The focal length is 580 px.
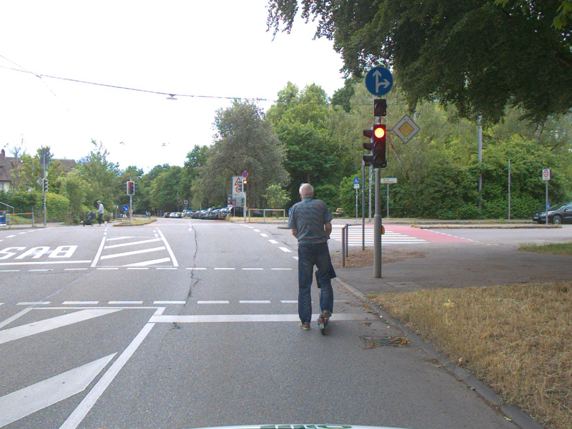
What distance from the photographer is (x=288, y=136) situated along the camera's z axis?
63.4 m

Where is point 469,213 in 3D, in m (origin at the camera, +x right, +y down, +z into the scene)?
(13.59, -0.08, 42.90)

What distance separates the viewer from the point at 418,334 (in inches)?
274

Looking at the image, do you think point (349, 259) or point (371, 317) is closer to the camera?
point (371, 317)

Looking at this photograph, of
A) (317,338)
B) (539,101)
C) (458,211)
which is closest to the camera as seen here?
(317,338)

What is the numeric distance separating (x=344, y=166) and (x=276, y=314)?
57.8 metres

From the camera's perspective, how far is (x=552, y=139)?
4809cm

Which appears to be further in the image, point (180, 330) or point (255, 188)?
point (255, 188)

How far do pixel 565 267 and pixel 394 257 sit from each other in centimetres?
486

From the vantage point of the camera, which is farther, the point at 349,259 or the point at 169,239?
the point at 169,239

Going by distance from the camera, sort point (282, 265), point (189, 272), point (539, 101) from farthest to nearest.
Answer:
1. point (539, 101)
2. point (282, 265)
3. point (189, 272)

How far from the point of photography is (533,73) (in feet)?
54.0

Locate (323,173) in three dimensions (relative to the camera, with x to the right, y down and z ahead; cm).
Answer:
(406, -420, 6296)

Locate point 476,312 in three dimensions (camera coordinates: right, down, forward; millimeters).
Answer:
(2260, 1108, 6909)

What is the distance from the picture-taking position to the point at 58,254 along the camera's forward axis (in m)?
17.6

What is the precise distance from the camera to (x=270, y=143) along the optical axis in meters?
53.0

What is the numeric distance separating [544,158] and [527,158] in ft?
4.16

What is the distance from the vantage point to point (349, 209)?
4836 cm

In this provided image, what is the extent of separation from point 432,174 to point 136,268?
106 ft

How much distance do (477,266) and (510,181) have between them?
1279 inches

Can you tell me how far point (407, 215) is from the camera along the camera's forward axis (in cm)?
4464

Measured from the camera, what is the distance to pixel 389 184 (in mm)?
43997

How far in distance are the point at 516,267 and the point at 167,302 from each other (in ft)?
26.9
